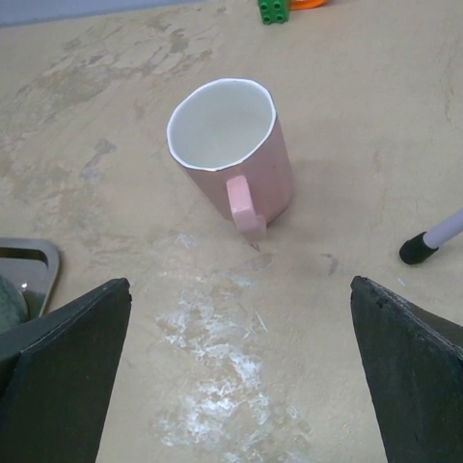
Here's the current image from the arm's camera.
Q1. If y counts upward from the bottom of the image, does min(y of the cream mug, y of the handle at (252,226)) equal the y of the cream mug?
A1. no

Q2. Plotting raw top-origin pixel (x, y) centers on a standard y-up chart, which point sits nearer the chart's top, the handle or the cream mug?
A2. the handle

